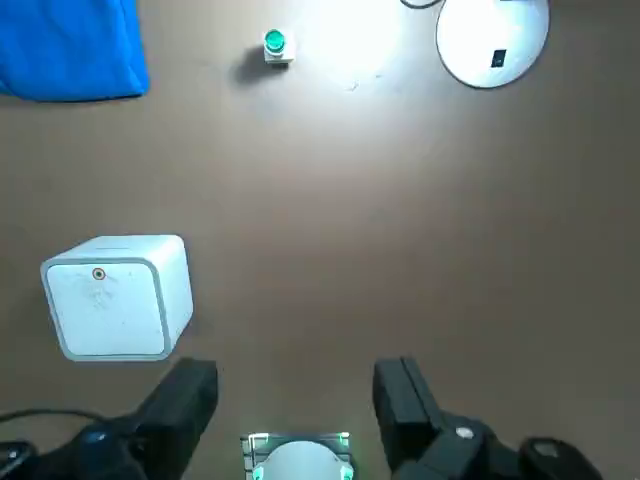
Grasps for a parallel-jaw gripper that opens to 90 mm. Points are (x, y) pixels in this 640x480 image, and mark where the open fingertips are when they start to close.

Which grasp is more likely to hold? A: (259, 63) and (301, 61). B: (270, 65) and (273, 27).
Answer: B

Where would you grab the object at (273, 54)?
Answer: [[277, 25], [279, 68]]

